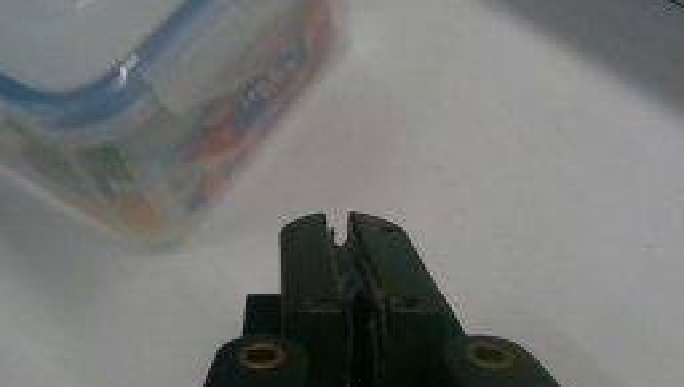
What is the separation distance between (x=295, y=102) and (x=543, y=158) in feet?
0.269

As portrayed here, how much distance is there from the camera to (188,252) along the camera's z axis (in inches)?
6.70

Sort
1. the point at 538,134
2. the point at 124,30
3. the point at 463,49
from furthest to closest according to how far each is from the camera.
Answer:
the point at 463,49 → the point at 538,134 → the point at 124,30

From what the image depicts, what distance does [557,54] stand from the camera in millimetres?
208

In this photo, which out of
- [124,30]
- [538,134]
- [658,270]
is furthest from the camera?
[538,134]

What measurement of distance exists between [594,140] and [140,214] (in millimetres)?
140

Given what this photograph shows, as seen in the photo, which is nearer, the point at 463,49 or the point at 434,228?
the point at 434,228

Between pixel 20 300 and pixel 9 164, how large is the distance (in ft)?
0.174

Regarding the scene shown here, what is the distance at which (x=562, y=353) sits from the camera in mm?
148

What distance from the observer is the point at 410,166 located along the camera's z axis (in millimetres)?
184

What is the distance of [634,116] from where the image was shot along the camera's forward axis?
7.49 inches

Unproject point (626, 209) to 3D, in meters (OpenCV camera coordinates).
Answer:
(0.080, 0.005, 0.171)

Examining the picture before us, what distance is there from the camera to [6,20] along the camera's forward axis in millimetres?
127

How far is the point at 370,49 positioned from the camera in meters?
0.215

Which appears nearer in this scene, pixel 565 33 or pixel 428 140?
pixel 428 140

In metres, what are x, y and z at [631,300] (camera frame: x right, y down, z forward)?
(0.074, 0.028, 0.155)

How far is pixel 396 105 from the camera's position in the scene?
0.199 meters

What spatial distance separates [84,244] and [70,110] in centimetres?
7.6

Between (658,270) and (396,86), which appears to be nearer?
(658,270)

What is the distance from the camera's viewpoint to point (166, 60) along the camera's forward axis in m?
0.116

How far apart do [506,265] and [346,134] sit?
66mm

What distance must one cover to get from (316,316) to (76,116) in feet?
0.217

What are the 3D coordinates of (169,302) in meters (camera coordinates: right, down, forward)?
(-0.049, 0.031, 0.161)
